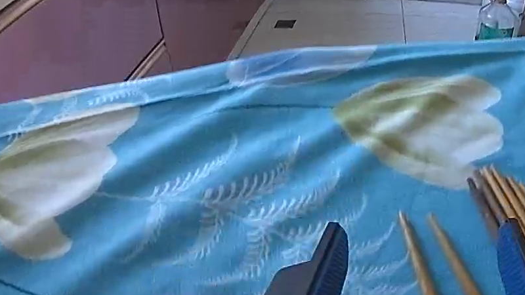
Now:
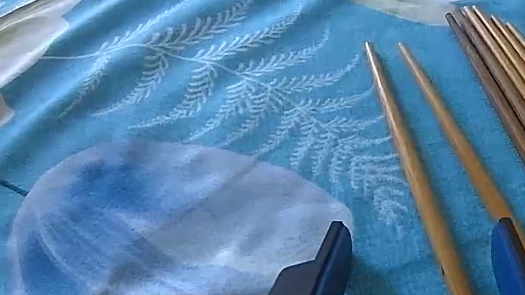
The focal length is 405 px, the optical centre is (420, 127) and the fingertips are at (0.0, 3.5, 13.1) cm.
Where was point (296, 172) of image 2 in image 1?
out of view
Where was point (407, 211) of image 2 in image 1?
out of view
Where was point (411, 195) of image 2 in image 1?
out of view
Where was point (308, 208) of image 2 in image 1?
out of view
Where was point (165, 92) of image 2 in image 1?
[225, 251]
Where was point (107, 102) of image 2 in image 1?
[170, 254]
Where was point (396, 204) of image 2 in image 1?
out of view
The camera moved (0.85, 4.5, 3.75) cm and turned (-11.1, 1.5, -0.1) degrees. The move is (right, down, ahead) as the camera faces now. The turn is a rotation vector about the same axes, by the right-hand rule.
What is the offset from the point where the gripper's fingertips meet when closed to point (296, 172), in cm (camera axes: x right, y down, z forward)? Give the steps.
Same point in image 1: out of view, so can't triangulate
Estimated depth ≈ 14.5 cm
Right of the camera ≈ -4.6 cm
Down from the camera ≈ 1.6 cm
From the fingertips = (right, down, depth) − fingertips = (-4.6, 1.6, 14.5) − (0.0, 3.5, 13.1) = (-4.6, -1.9, 1.4) cm
Is that point where the fingertips would close? no
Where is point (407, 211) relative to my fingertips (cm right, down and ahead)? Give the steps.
Same point in image 1: out of view, so can't triangulate
Estimated depth ≈ 14.1 cm
Right of the camera = (x − centre x) × depth ÷ focal length = (407 − 420) × 14.1 ÷ 405 = -0.5 cm
Down from the camera = (y − centre y) × depth ÷ focal length = (211 − 127) × 14.1 ÷ 405 = 2.9 cm
From the fingertips = (right, down, depth) − fingertips = (-0.5, 2.9, 14.1) − (0.0, 3.5, 13.1) = (-0.5, -0.6, 1.0) cm
Is that point where the fingertips would close? maybe
